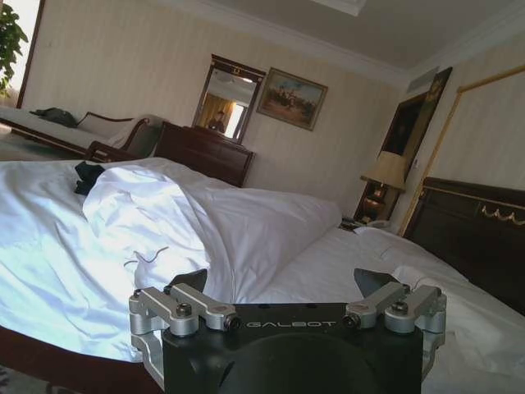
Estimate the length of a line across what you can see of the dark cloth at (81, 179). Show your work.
Actual span ≈ 9.8 cm
Edge pixels: (74, 190), (92, 165)
Apparent span = √((92 - 74)² + (190 - 165)²) = 31 px
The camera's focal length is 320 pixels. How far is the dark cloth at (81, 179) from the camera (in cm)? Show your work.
Depth = focal length × actual span / apparent span = 320 × 9.8 / 31 = 101.2 cm
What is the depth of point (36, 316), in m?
0.736
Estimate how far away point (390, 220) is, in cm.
315.8
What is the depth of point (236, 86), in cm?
413.5
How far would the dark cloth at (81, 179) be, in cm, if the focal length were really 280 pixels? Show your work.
Depth = focal length × actual span / apparent span = 280 × 9.8 / 31 = 88.5 cm
